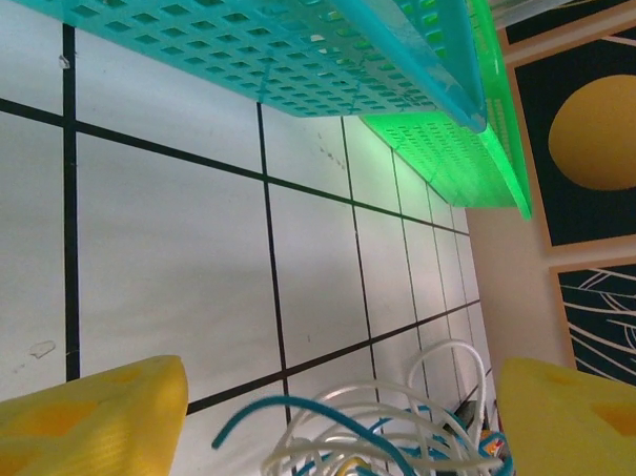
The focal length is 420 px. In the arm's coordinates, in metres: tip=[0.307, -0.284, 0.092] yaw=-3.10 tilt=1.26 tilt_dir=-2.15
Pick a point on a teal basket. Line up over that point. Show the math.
Teal basket: at (380, 42)
Spot straight below the gripper: (113, 386)
Gap right in the image ≈ -0.019 m, after correcting for the viewing angle (in raw pixels, the point is right of the landing spot)
Gap up in the image ≈ 0.073 m
Image right, in the arm's axes = (cos(yaw), sin(yaw)) = (cos(-3.10), sin(-3.10)) = (-0.999, -0.042)
Image up, in the arm's axes = (-sin(yaw), cos(yaw)) = (0.042, -0.999)
Move = gap right × image right + gap up × image up = -0.019 × (-0.999, -0.042) + 0.073 × (0.042, -0.999) = (0.022, -0.072) m
Target = tip + move = (0.307, -0.284) + (0.022, -0.072) = (0.329, -0.356) m
Length of the move = √(0.022² + (-0.072)²) = 0.075 m
Lined up already (within 0.02 m)? 0.075 ≥ 0.02, so no
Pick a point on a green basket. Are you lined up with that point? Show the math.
Green basket: at (475, 170)
Spot straight below the gripper: (113, 386)
Gap right in the image ≈ 0.277 m
Gap up in the image ≈ 0.204 m
Image right, in the arm's axes = (cos(yaw), sin(yaw)) = (cos(-3.10), sin(-3.10)) = (-0.999, -0.042)
Image up, in the arm's axes = (-sin(yaw), cos(yaw)) = (0.042, -0.999)
Move = gap right × image right + gap up × image up = 0.277 × (-0.999, -0.042) + 0.204 × (0.042, -0.999) = (-0.268, -0.215) m
Target = tip + move = (0.307, -0.284) + (-0.268, -0.215) = (0.039, -0.499) m
Length of the move = √((-0.268)² + (-0.215)²) = 0.344 m
Lined up (within 0.02 m)? 0.344 ≥ 0.02, so no
